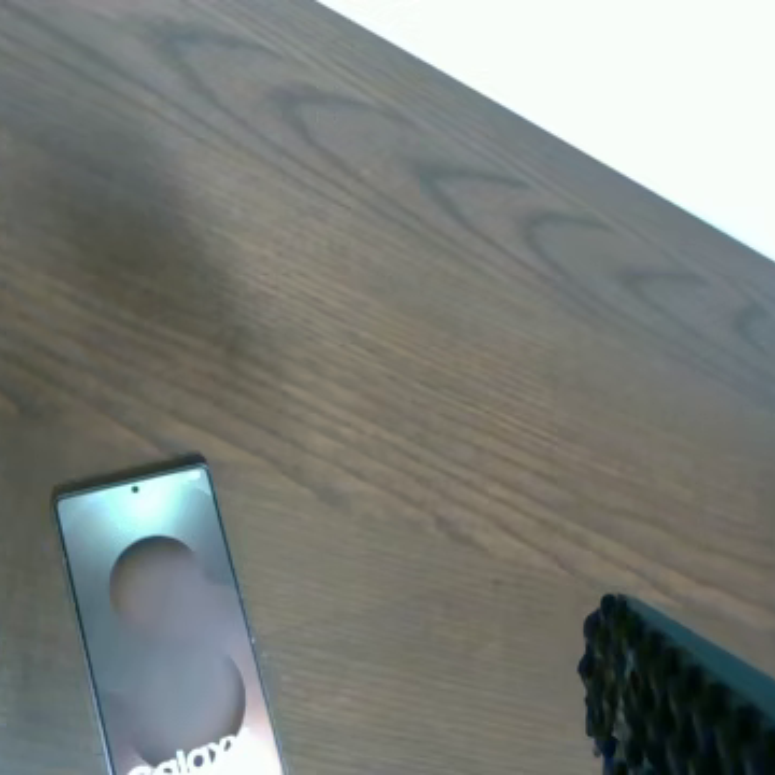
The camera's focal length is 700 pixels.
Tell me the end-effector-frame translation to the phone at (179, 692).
It's 1.9 inches to the left, 7.6 inches down and 6.1 inches forward.
